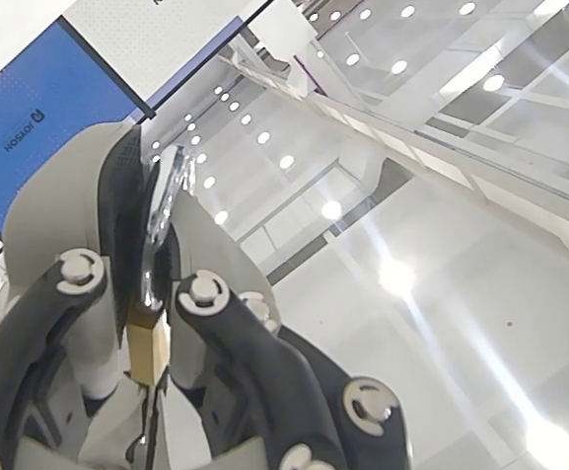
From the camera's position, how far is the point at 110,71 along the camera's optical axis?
9.714 feet

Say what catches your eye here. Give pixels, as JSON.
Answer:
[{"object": "key", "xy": [162, 203]}]

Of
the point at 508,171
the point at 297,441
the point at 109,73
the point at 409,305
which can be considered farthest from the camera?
the point at 409,305

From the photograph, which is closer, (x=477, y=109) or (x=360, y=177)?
(x=477, y=109)

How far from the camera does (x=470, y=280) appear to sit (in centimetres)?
765.1

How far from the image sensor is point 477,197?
7581 millimetres

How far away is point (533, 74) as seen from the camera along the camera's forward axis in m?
6.640

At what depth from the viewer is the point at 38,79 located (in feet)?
9.405

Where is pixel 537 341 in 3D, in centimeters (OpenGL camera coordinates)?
(332.5, -139.1, -748.4)

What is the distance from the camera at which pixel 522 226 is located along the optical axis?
7.449m

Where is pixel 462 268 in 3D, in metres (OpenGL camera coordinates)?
(2.468, -0.442, -7.676)

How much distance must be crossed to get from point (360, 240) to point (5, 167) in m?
5.652

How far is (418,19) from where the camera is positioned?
779.8cm

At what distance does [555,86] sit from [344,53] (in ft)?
9.447

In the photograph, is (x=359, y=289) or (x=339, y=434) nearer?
(x=339, y=434)

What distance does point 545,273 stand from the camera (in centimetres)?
759.8

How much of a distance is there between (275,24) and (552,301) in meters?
5.416

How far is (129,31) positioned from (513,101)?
5.601m
